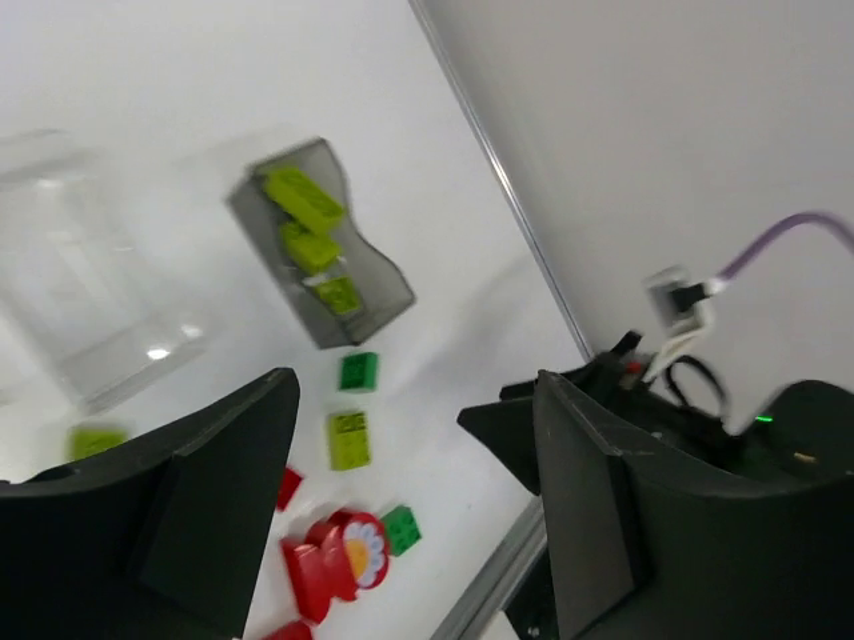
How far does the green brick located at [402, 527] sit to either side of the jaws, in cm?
left by 1.7 cm
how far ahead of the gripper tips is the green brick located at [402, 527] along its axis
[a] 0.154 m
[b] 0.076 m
b
